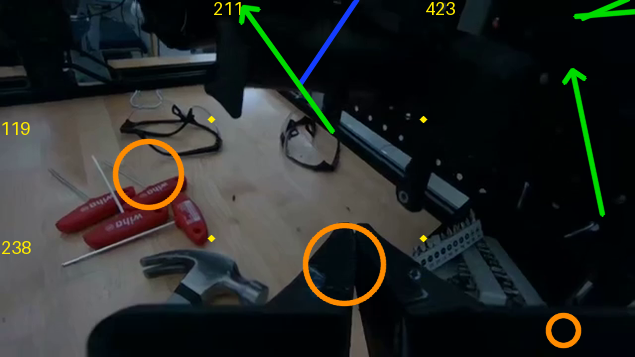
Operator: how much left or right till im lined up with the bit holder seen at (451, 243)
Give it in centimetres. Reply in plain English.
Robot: The sideways correction needed to align the end effector with the bit holder seen at (451, 243) is 10.1 cm to the right.
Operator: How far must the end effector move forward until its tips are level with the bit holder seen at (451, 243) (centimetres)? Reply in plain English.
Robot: The axial distance from the jaws to the bit holder seen at (451, 243) is 14.1 cm.
